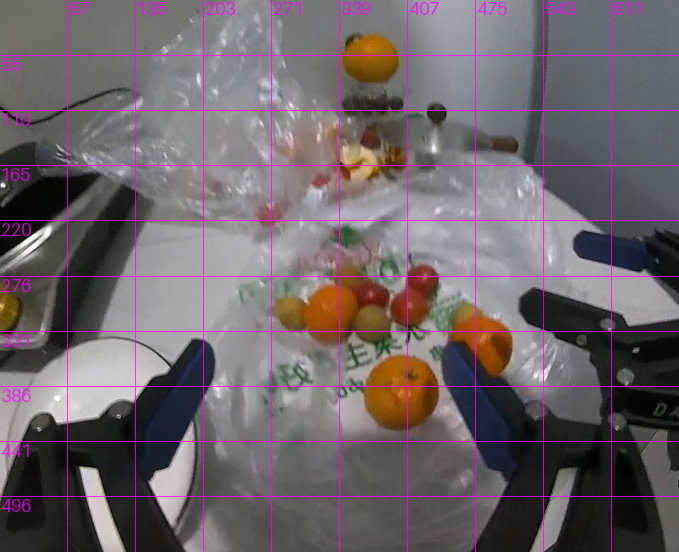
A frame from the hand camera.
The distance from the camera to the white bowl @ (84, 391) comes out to 17.9 centimeters.
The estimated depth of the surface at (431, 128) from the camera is 38.2 centimeters.
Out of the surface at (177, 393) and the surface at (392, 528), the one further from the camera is the surface at (392, 528).
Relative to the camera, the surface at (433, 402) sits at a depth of 16.7 centimeters.
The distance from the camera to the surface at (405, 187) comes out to 26.6 centimeters.
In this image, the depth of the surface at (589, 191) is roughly 45.0 centimeters.
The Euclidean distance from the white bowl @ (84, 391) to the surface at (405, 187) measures 32.3 centimeters.
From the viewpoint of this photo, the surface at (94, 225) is 25.7 centimeters away.
